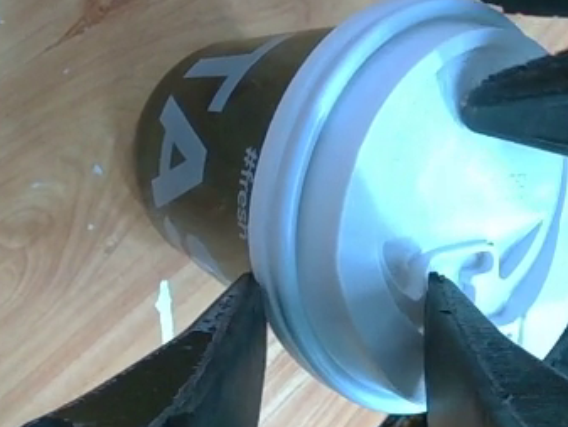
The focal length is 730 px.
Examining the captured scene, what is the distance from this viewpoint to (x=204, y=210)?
6.84 inches

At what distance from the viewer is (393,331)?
0.451 feet

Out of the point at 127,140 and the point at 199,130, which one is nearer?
the point at 199,130

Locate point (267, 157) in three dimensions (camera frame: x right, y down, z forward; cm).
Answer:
(-0.3, -1.0, 13.3)

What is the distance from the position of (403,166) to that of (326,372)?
1.68 inches

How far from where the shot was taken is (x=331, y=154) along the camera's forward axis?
0.13m

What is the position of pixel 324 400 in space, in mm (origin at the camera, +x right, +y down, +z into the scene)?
(16, 72, 282)

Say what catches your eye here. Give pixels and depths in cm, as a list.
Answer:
- white lid (417, 199): 13.5 cm

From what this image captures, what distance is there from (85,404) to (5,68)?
4.90 inches

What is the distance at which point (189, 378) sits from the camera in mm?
93

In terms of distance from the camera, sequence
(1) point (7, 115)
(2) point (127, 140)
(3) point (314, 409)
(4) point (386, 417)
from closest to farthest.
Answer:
1. (1) point (7, 115)
2. (2) point (127, 140)
3. (3) point (314, 409)
4. (4) point (386, 417)

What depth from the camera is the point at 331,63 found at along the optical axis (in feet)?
0.43

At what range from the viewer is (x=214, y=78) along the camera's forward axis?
182 mm

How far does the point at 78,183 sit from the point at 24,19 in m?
0.04

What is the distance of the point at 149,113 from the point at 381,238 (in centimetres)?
9.8

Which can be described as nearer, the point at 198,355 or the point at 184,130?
the point at 198,355

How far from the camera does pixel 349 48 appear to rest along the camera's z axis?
132mm

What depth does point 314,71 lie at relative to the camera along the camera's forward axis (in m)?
0.13
